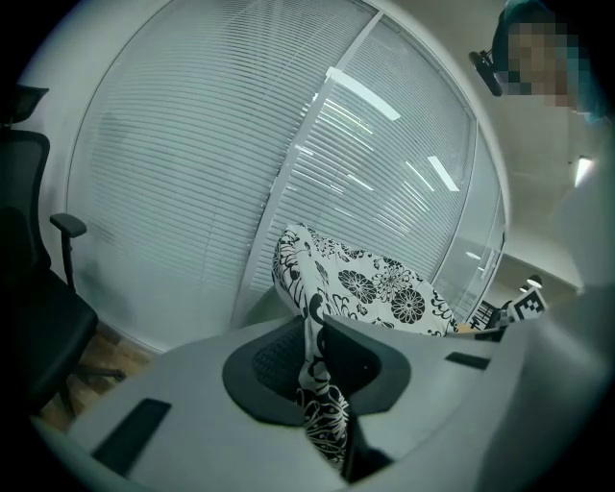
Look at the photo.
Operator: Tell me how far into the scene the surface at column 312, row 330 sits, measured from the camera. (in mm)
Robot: Around 93 mm.
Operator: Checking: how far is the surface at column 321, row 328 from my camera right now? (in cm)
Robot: Around 9 cm.
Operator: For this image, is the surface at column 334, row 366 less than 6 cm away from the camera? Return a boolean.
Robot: False
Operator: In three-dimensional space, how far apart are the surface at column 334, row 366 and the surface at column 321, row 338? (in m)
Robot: Around 0.02 m.
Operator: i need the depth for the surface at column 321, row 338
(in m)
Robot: Around 0.09 m.
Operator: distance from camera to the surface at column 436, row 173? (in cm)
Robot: Around 46 cm.
